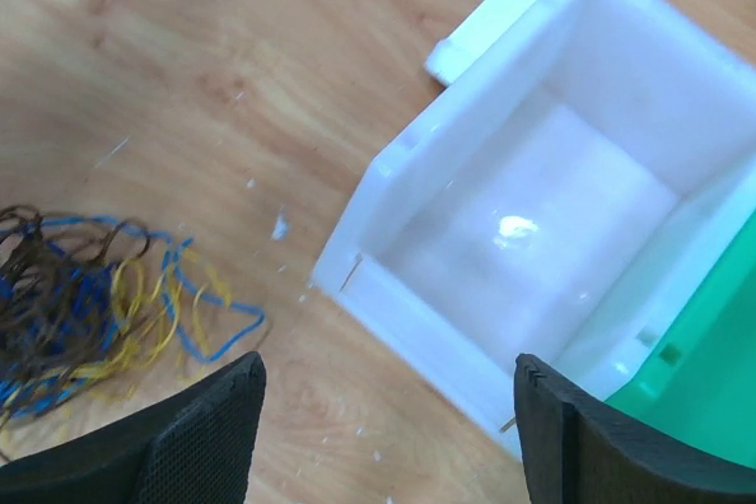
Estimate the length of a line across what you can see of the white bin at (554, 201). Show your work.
Physical span: about 11.9 cm
Opposite edges: (429, 107), (686, 301)
Span in the image = sqrt((686 - 429)^2 + (301 - 107)^2) = 322 px
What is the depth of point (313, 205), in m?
0.277
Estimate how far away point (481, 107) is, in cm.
22.9
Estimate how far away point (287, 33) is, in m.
0.300
